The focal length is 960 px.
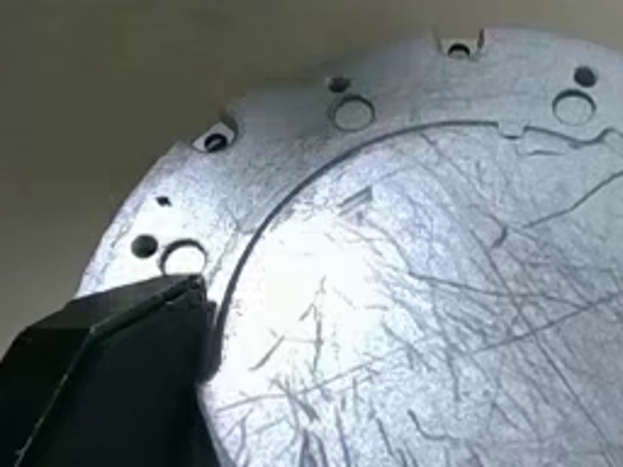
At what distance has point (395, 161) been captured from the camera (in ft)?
0.334

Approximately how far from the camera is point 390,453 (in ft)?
0.286

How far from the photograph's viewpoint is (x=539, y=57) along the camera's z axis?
0.108 metres

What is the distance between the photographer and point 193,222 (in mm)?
106

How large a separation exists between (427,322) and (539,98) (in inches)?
1.19

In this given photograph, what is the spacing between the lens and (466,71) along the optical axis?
0.355 feet

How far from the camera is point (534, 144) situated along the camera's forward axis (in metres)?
0.101

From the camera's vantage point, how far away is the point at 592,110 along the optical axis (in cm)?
10.5

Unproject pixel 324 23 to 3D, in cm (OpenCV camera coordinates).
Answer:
(0.2, -3.5, 16.1)

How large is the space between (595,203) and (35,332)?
55 mm

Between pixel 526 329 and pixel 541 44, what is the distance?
0.036 m

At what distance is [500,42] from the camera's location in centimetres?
10.9

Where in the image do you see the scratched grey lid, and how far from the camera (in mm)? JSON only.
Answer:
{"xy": [480, 412], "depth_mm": 88}

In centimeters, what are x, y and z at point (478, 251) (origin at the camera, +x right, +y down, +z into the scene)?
(1.7, 0.2, 9.6)
